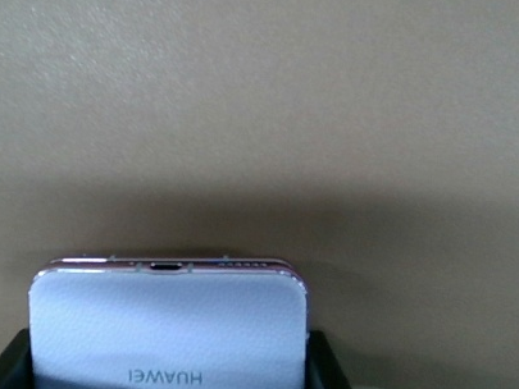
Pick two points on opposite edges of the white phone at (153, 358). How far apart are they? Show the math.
Actual span ≈ 7.0 cm
Edge pixels: (32, 358), (304, 358)
Span in pixels = 304 - 32 = 272 px
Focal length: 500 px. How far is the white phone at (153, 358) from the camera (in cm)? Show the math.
Depth = focal length * actual span / span in pixels = 500 * 7.0 / 272 = 12.9 cm
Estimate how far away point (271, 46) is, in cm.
14.5
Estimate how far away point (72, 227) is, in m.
0.148
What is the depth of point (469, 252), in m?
0.149
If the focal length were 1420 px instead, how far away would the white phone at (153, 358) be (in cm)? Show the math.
Depth = focal length * actual span / span in pixels = 1420 * 7.0 / 272 = 36.5 cm
